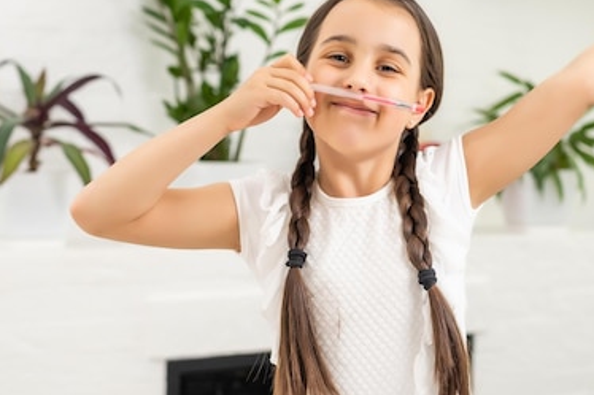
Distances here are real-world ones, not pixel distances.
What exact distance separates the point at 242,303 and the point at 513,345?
2.76ft

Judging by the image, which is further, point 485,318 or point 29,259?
point 485,318

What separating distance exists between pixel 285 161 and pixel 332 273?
164 centimetres

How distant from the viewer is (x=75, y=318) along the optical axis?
2.64 m

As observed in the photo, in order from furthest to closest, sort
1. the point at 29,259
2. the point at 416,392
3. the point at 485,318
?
the point at 485,318 → the point at 29,259 → the point at 416,392

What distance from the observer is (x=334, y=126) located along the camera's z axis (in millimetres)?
1563

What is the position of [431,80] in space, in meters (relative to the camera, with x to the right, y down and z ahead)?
(0.18, -0.16, 1.70)

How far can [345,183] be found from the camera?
1.66m

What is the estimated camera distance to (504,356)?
3.25m

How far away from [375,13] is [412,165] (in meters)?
0.22

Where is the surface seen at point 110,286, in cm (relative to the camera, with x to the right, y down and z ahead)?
(-40, 19, 268)

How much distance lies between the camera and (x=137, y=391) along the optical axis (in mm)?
2729

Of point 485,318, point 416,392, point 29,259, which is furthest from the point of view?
point 485,318

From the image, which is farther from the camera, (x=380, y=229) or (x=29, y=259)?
(x=29, y=259)

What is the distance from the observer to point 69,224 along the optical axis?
2.85m

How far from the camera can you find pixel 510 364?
3267 mm

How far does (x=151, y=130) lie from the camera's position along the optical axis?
304 centimetres

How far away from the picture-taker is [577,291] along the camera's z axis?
3347mm

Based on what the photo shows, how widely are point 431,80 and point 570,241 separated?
173 centimetres

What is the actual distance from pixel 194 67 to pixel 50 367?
2.78 feet

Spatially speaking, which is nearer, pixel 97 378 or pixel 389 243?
pixel 389 243

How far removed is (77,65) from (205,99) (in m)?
0.31

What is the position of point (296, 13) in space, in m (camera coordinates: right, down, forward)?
(0.00, -0.47, 3.16)
